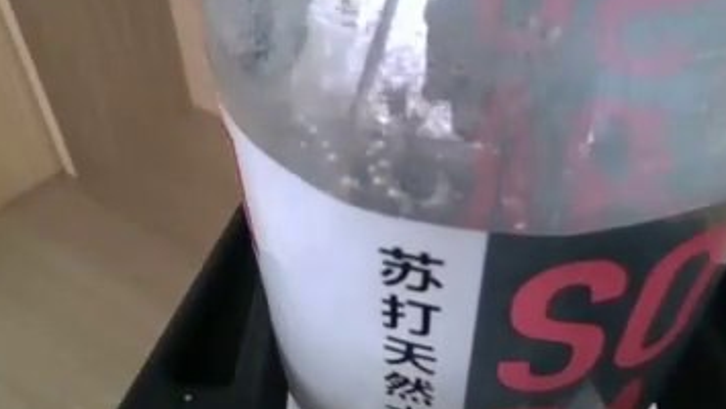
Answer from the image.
Tell me how far into the scene the surface at (46, 158) sits, measured from the camera.
[a] 23.5 in
[b] 15.1 in
[c] 9.7 in
a
What's the camera's distance to the surface at (103, 230)?
[a] 11.2 in
[b] 5.8 in
[c] 21.9 in
c
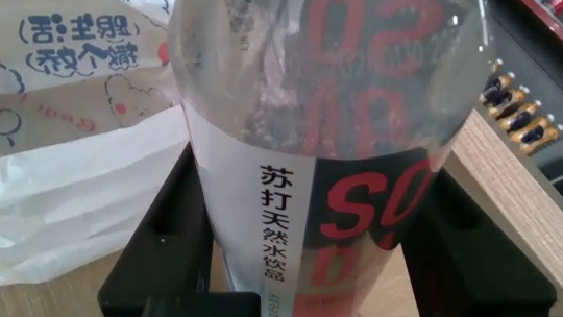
Tell me how far into the scene the surface at (100, 209) sits, measured from the camera.
[a] 15.3 in
[b] 9.0 in
[c] 5.3 in
[d] 25.9 in
b
What's the camera's distance to the surface at (73, 107)?
[a] 12.1 in
[b] 18.5 in
a
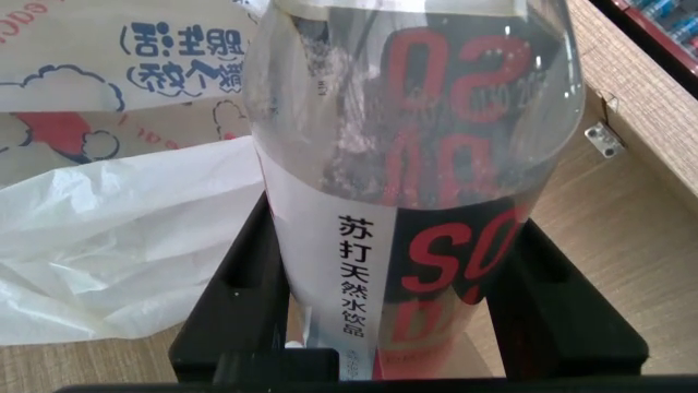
Tell me how far into the scene the surface at (229, 62) sits, measured from the camera.
[a] 6.1 in
[b] 43.7 in
[c] 22.7 in
[d] 11.8 in
d
What's the camera's distance to the surface at (139, 178)?
[a] 11.3 in
[b] 5.4 in
b
